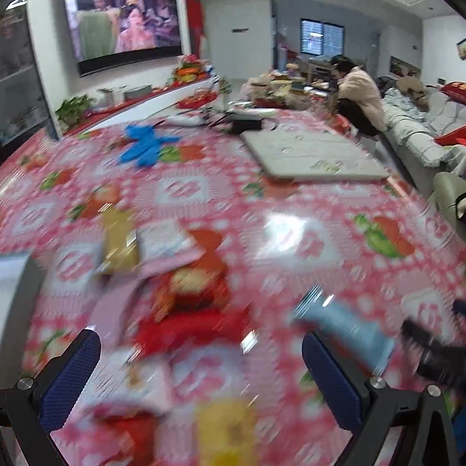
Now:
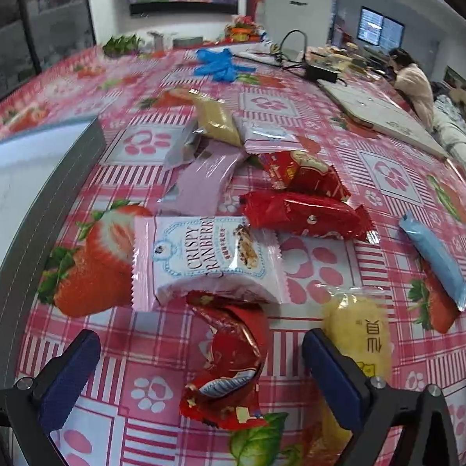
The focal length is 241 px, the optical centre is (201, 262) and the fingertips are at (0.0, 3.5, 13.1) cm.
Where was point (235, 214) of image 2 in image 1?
[133, 341]
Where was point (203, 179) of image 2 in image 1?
[108, 314]
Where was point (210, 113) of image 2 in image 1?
[115, 238]
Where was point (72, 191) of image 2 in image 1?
[25, 324]
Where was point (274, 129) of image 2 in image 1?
[170, 241]
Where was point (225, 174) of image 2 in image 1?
[123, 306]
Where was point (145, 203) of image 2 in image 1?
[75, 332]
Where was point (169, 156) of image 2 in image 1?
[90, 282]
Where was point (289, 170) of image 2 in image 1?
[169, 298]
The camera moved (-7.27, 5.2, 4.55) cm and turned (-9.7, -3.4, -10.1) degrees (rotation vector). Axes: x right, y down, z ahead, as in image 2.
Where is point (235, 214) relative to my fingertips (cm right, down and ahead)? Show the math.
In image 1: (133, 341)
Lens distortion: too large to triangulate
Depth by eye ≈ 15.2 cm
Right of the camera = (x − centre x) × depth / focal length = (235 − 201) × 15.2 / 241 = 2.1 cm
Down from the camera = (y − centre y) × depth / focal length = (214 − 262) × 15.2 / 241 = -3.0 cm
From the fingertips = (right, down, depth) − fingertips = (2.1, -3.0, 15.2) − (0.0, 3.5, 13.1) = (2.1, -6.5, 2.1) cm
Would the fingertips close on that exact spot? no
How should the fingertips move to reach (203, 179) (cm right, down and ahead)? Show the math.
In image 1: (108, 314)
Lens distortion: too large to triangulate
Depth by eye ≈ 14.9 cm
Right of the camera ≈ 0.1 cm
Down from the camera ≈ -5.4 cm
From the fingertips = (right, down, depth) − fingertips = (0.1, -5.4, 14.9) − (0.0, 3.5, 13.1) = (0.1, -8.9, 1.8) cm
Would the fingertips close on that exact spot? no
